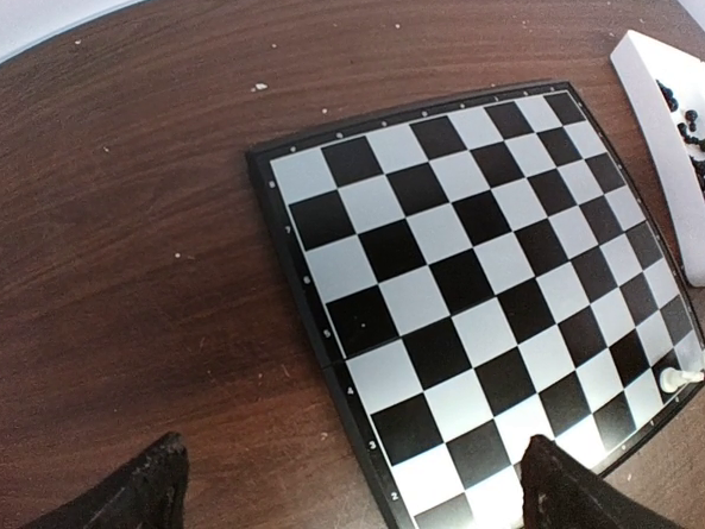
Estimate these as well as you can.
[request] How far does the hand have to reach forward to get level with the board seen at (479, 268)?
[reply] ~14.5 centimetres
[request] What left/right and up/down correction puts the white tray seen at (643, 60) dead ahead of the jaws?
[reply] right by 28.5 centimetres; up by 14.3 centimetres
[request] From the jaws, how far left or right is the board?
[reply] right by 7.4 centimetres
